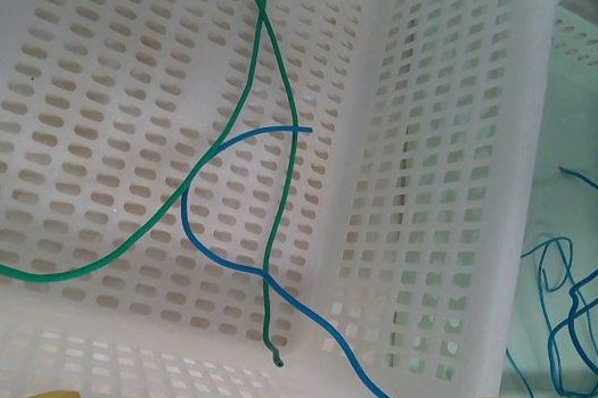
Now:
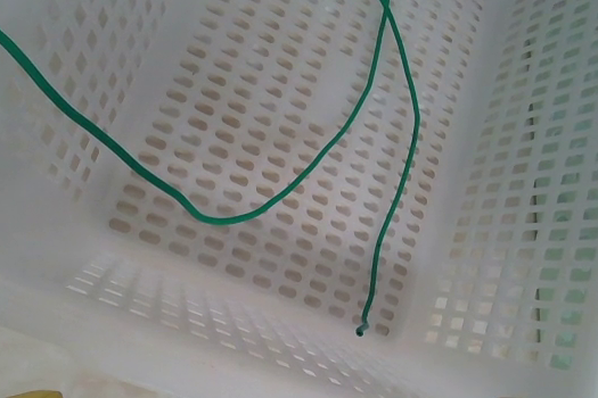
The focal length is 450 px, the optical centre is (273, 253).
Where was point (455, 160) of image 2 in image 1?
[345, 154]
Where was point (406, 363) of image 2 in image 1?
[305, 373]
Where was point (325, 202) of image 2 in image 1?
[205, 214]
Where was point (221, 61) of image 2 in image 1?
[67, 61]
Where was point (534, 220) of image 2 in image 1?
[420, 220]
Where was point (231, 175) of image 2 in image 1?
[93, 195]
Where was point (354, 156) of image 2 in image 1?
[235, 159]
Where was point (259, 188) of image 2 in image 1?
[127, 206]
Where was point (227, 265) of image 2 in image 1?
[97, 297]
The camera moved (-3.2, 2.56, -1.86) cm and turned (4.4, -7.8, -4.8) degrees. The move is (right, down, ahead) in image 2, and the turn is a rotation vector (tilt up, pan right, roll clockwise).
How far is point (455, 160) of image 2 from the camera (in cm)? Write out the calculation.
Match in image 1: (345, 154)
Lens distortion: small
With the camera's turn undone = (345, 154) rotated by (-4.4, 7.8, 4.8) degrees = (415, 196)
Parallax in x = 415 - 455 = -40 px
Pixels from centre = 415 - 273 = 142 px
Depth = (focal length * move right - pixels from centre * move ahead) / parallax = (450 * (-3.2) - 142 * (-1.86)) / (-40) = (-1440 - (-264.12)) / (-40) = -1175.88 / (-40) = 29.4 cm
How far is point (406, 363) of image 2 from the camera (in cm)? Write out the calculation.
Match in image 1: (305, 373)
Lens distortion: small
With the camera's turn undone = (305, 373) rotated by (-4.4, 7.8, 4.8) degrees = (357, 418)
Parallax in y = 418 - 363 = 55 px
Pixels from centre = 418 - 253 = 165 px
Depth = (focal length * move down - pixels from centre * move ahead) / parallax = (450 * 2.56 - 165 * (-1.86)) / 55 = (1152 - (-306.9)) / 55 = 1458.9 / 55 = 26.5 cm
